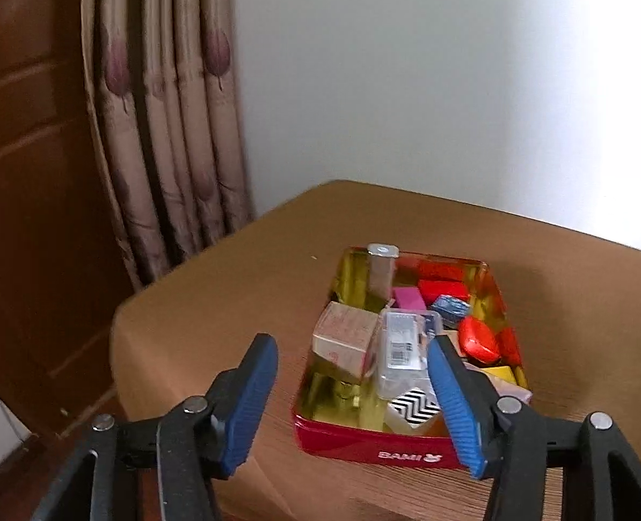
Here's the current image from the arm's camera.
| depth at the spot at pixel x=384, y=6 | 54 centimetres |
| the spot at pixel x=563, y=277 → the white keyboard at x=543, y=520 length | can't see any white keyboard |
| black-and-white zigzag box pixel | x=413, y=407 |
